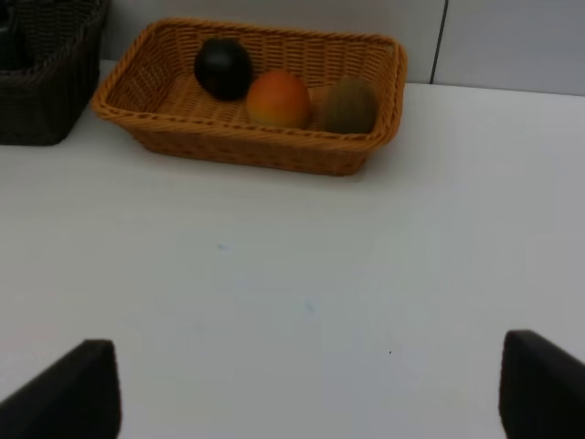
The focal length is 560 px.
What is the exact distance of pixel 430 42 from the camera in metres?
0.632

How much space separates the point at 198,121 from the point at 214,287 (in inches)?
6.28

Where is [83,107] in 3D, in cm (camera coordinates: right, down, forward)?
(-23.7, -12.7, 63.0)

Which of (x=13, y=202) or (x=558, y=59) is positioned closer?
(x=13, y=202)

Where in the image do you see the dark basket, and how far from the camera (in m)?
(45, 82), 0.527 m

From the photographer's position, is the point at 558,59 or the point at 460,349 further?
the point at 558,59

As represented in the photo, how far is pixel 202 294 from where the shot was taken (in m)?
0.457

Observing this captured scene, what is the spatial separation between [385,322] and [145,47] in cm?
40.6

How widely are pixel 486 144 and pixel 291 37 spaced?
250mm

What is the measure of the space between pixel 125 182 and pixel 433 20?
371 mm

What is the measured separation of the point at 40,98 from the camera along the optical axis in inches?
21.22

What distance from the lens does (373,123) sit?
0.546 meters

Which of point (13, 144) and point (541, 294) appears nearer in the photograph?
point (541, 294)

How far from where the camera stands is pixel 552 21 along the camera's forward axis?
0.589 metres

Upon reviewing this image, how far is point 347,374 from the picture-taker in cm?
40.6

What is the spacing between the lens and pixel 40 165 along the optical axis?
569 mm

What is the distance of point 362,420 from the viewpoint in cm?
38.3

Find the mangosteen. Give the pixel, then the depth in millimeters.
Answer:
(223, 69), 595 millimeters

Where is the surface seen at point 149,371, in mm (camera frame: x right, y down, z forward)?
(-106, 110, 409)

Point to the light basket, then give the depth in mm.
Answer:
[247, 151], 536 mm
